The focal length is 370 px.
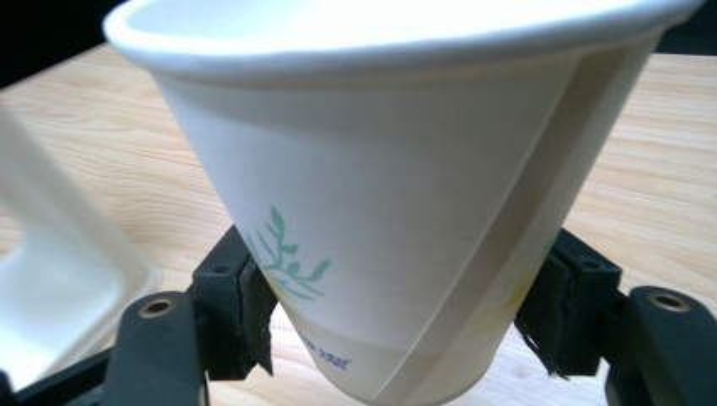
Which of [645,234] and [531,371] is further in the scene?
[645,234]

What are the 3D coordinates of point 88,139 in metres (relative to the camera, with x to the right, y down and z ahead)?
(-0.254, -0.060, 0.344)

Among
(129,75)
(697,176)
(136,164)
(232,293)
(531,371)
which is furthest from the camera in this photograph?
(129,75)

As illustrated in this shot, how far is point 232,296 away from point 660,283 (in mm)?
196

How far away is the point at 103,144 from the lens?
33.3 centimetres

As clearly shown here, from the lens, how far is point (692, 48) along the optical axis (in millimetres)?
316

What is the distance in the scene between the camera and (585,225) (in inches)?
7.85

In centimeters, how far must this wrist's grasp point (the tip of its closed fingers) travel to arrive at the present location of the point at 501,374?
9.1

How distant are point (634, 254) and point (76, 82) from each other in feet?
1.923

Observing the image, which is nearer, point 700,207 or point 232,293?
point 232,293

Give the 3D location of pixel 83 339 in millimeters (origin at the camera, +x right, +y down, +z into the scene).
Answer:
(-133, 66, 177)

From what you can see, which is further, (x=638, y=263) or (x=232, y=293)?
(x=638, y=263)

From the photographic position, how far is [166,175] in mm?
284

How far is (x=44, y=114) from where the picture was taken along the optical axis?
1.315ft

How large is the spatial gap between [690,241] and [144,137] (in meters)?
0.397

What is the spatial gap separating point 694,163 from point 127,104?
19.13 inches

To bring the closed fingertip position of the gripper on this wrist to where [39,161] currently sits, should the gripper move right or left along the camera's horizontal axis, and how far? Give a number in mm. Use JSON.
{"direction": "left", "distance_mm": 137}

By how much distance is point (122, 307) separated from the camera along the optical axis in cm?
19.0

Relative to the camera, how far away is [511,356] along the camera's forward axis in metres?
0.156

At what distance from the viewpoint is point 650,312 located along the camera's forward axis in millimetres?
60

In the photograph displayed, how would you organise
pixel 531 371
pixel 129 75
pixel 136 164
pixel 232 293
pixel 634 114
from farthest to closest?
pixel 129 75, pixel 136 164, pixel 634 114, pixel 531 371, pixel 232 293

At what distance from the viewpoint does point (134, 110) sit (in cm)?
37.2

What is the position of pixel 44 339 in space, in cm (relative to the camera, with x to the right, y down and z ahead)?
(-15.3, 6.7, 17.8)

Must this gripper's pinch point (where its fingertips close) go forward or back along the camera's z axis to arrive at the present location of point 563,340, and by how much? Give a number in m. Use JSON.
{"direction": "back", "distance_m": 0.041}

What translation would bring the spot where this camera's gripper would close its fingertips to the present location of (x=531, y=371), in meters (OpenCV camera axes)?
(0.063, 0.063, 0.038)

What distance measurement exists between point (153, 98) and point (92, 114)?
65 mm

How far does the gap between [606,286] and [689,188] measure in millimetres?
203
